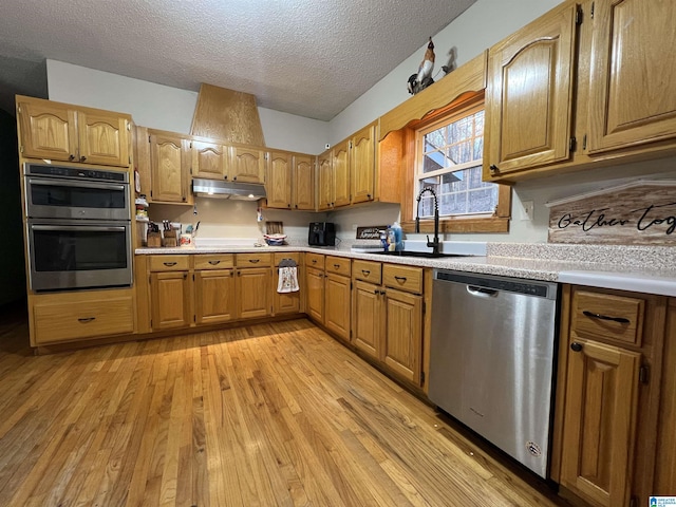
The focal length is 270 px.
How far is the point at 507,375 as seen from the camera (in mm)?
1230

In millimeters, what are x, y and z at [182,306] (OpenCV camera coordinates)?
(-1623, 556, 2840)

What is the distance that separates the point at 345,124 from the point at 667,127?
3.23 m

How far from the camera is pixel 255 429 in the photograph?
1.49m

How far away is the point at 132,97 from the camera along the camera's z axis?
3.08 metres

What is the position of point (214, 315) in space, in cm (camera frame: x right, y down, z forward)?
(-135, 68, 299)

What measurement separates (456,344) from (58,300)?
3266mm

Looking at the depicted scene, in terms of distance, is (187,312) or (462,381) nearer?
(462,381)

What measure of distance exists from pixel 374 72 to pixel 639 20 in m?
2.26

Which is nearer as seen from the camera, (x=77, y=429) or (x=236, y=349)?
(x=77, y=429)

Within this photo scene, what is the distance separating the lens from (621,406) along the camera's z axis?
35.8 inches

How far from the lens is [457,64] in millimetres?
2174

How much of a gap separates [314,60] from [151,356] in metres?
3.19

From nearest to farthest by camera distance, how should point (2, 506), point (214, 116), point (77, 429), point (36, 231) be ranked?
1. point (2, 506)
2. point (77, 429)
3. point (36, 231)
4. point (214, 116)

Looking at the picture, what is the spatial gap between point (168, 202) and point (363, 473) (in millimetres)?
3128

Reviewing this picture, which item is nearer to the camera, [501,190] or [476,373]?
[476,373]

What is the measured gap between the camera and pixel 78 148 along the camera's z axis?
2.43 m

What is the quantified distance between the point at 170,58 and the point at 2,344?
126 inches

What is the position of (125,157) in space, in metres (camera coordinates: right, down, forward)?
(-2.01, -0.90, 2.58)

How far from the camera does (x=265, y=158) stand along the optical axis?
138 inches

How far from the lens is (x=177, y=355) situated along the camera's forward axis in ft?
8.00

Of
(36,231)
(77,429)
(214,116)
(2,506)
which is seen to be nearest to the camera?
(2,506)

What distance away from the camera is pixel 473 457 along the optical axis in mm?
1319
